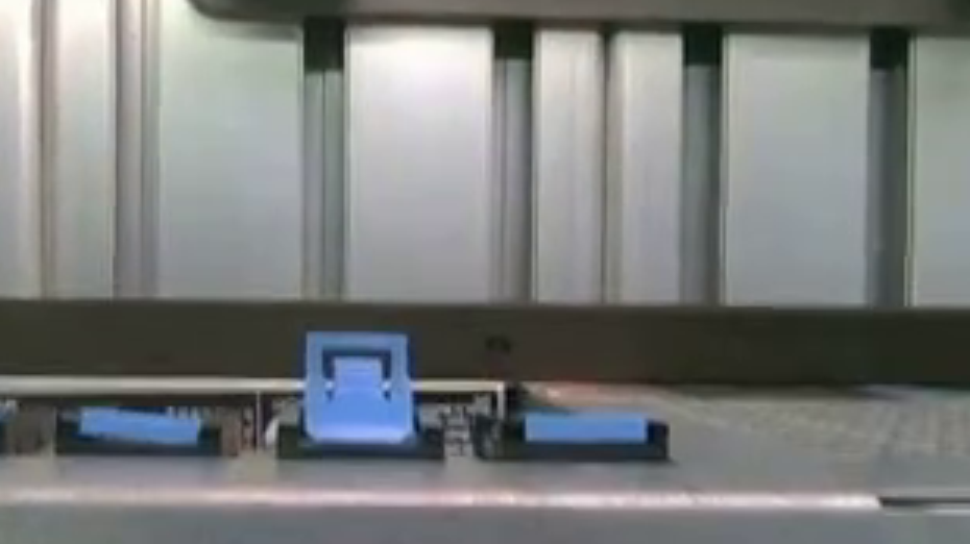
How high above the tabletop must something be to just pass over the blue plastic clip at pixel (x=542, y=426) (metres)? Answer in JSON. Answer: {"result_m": 0.147}
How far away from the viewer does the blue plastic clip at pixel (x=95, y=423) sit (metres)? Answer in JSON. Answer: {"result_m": 0.114}
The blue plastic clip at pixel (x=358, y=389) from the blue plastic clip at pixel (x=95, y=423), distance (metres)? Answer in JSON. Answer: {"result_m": 0.028}
